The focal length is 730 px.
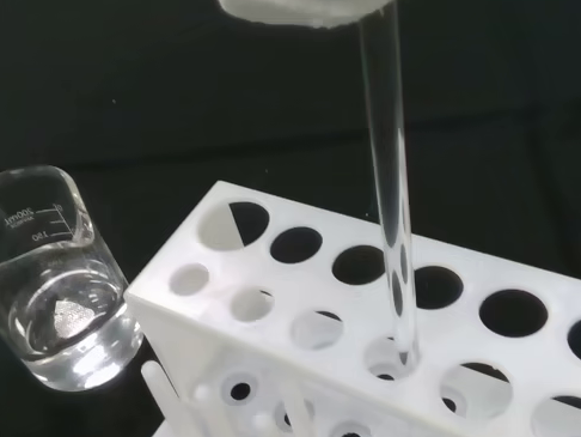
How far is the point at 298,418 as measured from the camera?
264mm

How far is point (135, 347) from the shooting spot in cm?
37.6

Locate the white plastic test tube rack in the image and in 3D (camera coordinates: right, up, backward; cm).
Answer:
(434, 333), at (4.8, -3.9, -24.7)

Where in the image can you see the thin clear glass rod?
[391,176]

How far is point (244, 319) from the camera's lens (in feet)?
0.88

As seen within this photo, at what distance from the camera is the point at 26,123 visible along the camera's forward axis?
1.817ft

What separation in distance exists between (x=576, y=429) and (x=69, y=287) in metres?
0.23

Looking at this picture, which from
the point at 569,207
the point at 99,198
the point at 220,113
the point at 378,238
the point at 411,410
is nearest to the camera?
the point at 411,410

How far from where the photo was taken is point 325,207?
1.409 feet

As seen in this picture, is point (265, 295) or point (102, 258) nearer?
point (265, 295)

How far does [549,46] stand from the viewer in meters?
0.50

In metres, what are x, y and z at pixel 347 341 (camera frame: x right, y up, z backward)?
(0.019, -0.042, -0.248)

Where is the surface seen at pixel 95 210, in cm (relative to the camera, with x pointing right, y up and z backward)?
(-12.6, 0.5, -46.7)

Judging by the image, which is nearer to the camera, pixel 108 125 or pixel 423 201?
pixel 423 201

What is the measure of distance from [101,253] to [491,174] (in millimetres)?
225

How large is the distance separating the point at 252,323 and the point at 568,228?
7.98 inches

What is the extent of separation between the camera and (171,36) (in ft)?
1.99

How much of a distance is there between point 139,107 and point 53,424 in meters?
0.26

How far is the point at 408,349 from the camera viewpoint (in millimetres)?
238
